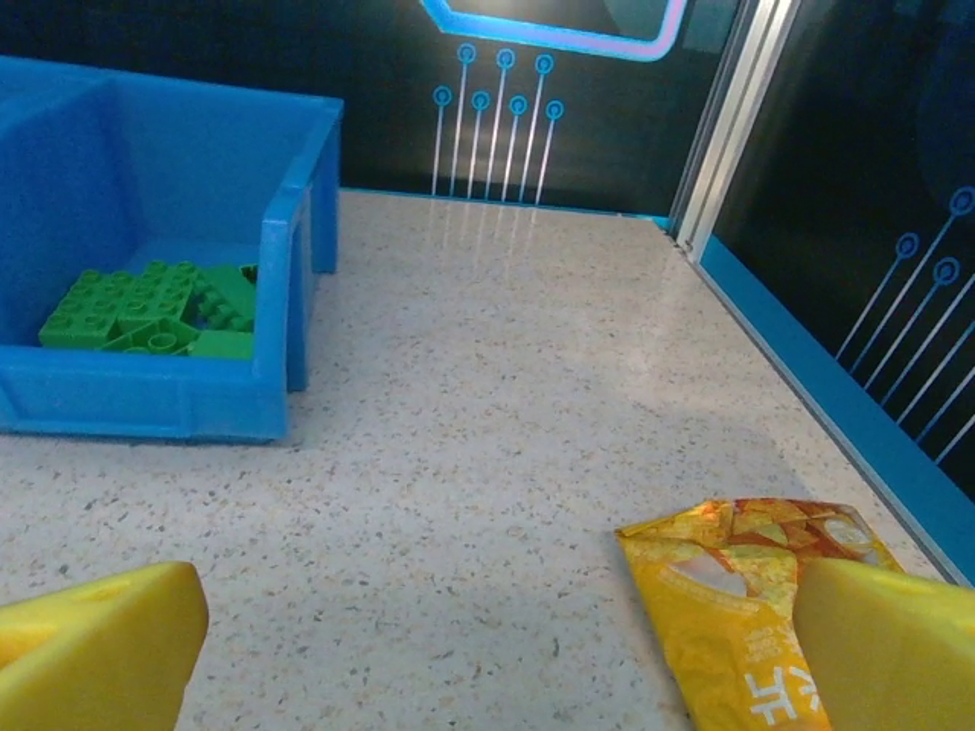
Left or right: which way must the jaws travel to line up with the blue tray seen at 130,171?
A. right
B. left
B
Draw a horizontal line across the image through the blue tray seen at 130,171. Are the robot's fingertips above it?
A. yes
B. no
B
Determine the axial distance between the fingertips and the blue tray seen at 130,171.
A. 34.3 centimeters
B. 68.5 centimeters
A
